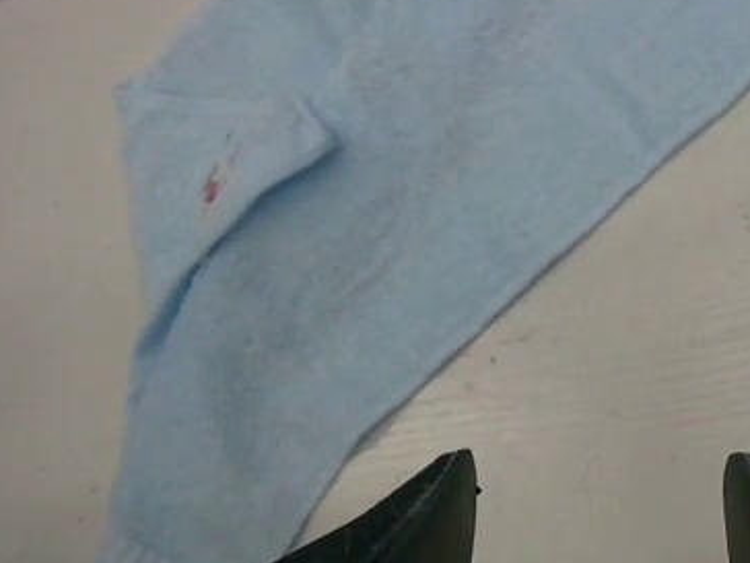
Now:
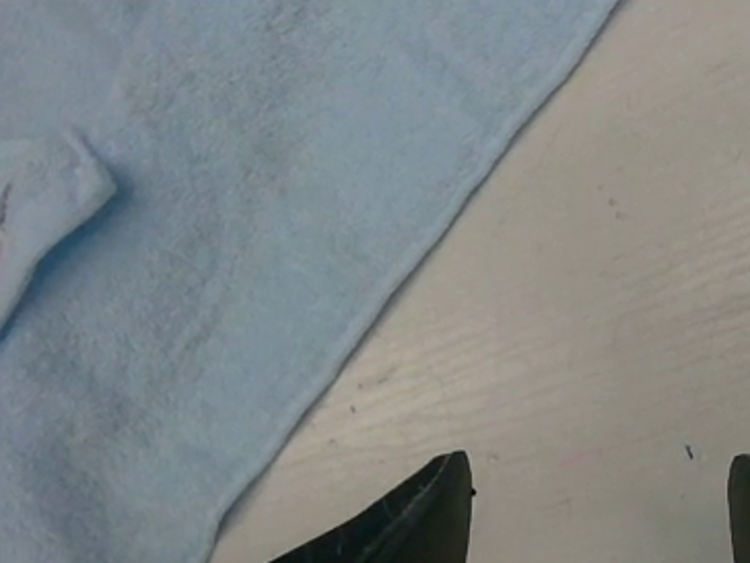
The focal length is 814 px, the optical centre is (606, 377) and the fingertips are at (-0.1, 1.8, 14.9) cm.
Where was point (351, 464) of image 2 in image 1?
[482, 407]
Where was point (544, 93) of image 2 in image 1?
[702, 123]
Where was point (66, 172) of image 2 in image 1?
[294, 126]
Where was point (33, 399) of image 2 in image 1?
[223, 310]
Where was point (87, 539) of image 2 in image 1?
[240, 439]
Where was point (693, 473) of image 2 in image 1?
out of view
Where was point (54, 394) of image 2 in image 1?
[240, 309]
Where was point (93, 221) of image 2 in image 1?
[309, 170]
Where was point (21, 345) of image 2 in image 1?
[224, 263]
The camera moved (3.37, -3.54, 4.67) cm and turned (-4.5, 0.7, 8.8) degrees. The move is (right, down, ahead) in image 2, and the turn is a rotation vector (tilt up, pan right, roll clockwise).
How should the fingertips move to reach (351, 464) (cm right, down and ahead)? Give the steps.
Match in image 1: (482, 407)
Lens distortion: small
Without the rotation = (482, 407) rotated by (4.5, -0.7, -8.8) degrees = (473, 363)
Disparity in x = 473 − 351 = 122 px
Pixels from centre = 473 − 606 = -133 px
Depth = (focal length × move right − pixels from centre × move ahead) / disparity = (814 × 3.37 − (-133) × 4.67) / 122 = (2743.18 − (-621.11)) / 122 = 3364.29 / 122 = 27.6 cm
Right of the camera = (x − centre x) × depth / focal length = (351 − 606) × 27.6 / 814 = -8.6 cm
Down from the camera = (y − centre y) × depth / focal length = (464 − 377) × 27.6 / 814 = 2.9 cm
From the fingertips = (right, down, depth) − fingertips = (-8.6, 2.9, 27.6) − (-0.1, 1.8, 14.9) = (-8.5, 1.1, 12.7) cm
Would the fingertips close on that exact spot? no
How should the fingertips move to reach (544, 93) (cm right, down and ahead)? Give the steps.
Match in image 1: (702, 123)
Lens distortion: small
Without the rotation = (702, 123) rotated by (4.5, -0.7, -8.8) degrees = (649, 40)
Disparity in x = 649 − 544 = 105 px
Pixels from centre = 649 − 606 = 43 px
Depth = (focal length × move right − pixels from centre × move ahead) / disparity = (814 × 3.37 − 43 × 4.67) / 105 = (2743.18 − 200.81) / 105 = 2542.37 / 105 = 24.2 cm
Right of the camera = (x − centre x) × depth / focal length = (544 − 606) × 24.2 / 814 = -1.8 cm
Down from the camera = (y − centre y) × depth / focal length = (93 − 377) × 24.2 / 814 = -8.4 cm
From the fingertips = (right, down, depth) − fingertips = (-1.8, -8.4, 24.2) − (-0.1, 1.8, 14.9) = (-1.7, -10.2, 9.3) cm
Would the fingertips close on that exact spot? no
